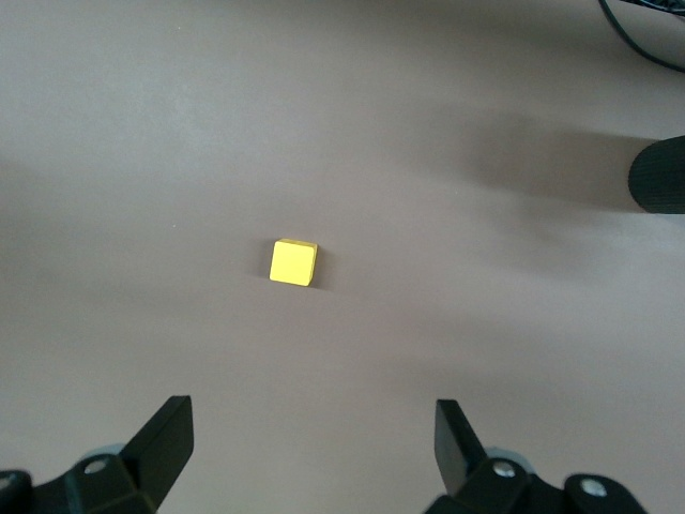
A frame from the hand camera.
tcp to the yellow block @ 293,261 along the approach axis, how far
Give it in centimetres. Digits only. 35.5
